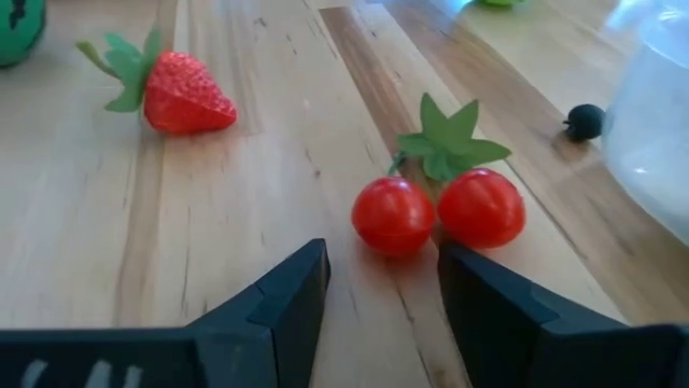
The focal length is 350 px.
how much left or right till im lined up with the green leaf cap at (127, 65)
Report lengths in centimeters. 10.5 centimeters left
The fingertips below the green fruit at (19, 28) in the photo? Yes
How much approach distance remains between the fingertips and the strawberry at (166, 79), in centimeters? Approx. 5.7 centimeters
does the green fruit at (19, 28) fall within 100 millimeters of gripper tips No
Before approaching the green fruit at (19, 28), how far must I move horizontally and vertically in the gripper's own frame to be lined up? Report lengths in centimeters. 17.7 centimeters left, then 7.3 centimeters up
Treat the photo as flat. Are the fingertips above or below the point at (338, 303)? Above
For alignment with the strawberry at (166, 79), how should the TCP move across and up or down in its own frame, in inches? 3.4 inches left, then 2.0 inches up
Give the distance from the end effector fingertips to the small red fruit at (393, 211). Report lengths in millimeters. Approx. 14 millimeters
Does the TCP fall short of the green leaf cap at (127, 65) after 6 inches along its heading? No
